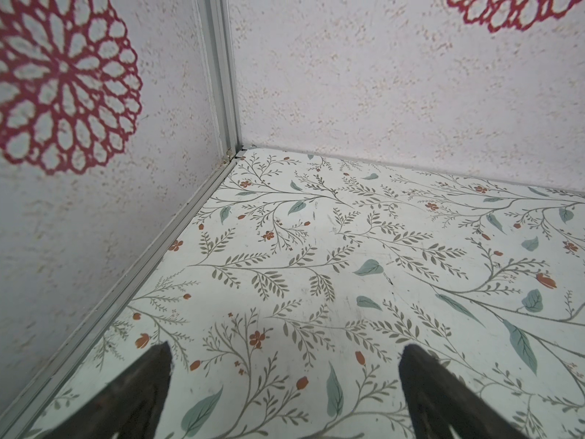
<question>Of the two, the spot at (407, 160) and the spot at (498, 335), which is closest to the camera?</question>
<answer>spot at (498, 335)</answer>
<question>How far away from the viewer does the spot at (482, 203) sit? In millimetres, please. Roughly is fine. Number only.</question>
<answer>317</answer>
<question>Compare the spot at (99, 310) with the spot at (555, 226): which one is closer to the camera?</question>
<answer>spot at (99, 310)</answer>
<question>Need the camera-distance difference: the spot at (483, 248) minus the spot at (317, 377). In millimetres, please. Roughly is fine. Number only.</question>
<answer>82</answer>
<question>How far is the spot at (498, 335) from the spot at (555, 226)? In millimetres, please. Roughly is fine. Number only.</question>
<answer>178</answer>
